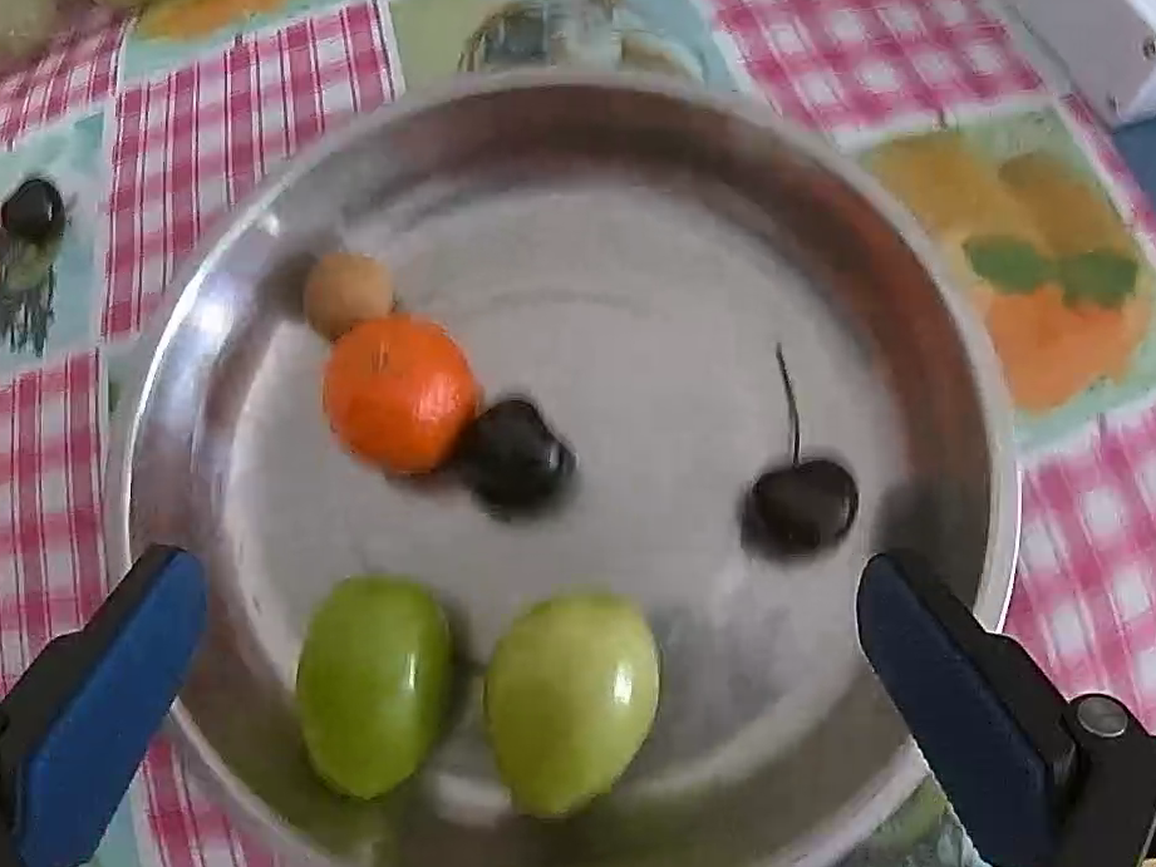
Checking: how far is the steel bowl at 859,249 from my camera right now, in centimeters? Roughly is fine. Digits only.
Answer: 20
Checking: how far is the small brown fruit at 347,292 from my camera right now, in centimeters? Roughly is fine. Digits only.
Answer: 22
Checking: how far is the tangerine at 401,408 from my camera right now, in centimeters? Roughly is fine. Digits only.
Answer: 19
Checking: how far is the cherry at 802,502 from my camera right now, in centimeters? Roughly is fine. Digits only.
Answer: 18
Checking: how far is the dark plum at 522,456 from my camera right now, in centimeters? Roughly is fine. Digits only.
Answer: 19
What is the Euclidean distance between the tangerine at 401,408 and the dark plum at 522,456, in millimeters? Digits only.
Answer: 32
